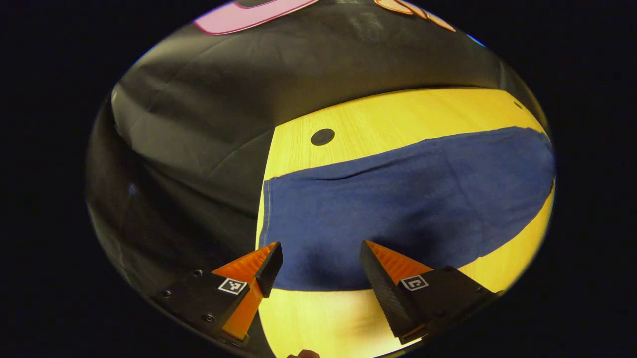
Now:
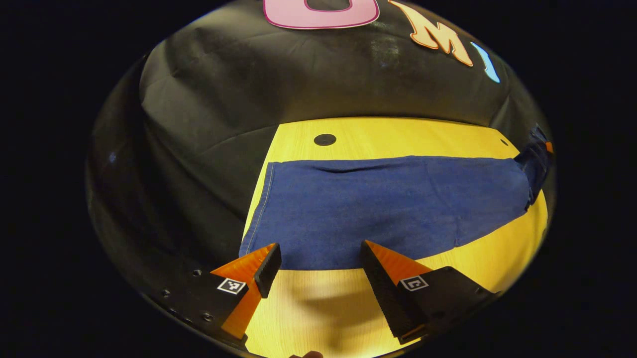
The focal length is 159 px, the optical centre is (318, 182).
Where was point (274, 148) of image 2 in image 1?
[272, 159]
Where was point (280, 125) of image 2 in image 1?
[276, 128]
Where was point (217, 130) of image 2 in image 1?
[218, 148]
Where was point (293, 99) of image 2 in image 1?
[276, 102]
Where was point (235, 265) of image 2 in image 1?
on the gripper
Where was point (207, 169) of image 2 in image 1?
[222, 183]
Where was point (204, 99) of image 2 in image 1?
[195, 126]
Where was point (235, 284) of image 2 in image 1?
on the gripper
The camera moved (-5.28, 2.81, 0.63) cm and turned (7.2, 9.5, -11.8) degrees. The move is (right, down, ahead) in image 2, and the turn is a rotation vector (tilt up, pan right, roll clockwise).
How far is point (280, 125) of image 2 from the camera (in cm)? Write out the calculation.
Match in image 1: (276, 128)
Lens distortion: too large to triangulate
Depth: about 39.0 cm
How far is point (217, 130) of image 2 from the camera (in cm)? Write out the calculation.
Match in image 1: (218, 148)
Lens distortion: too large to triangulate
Depth: about 32.4 cm
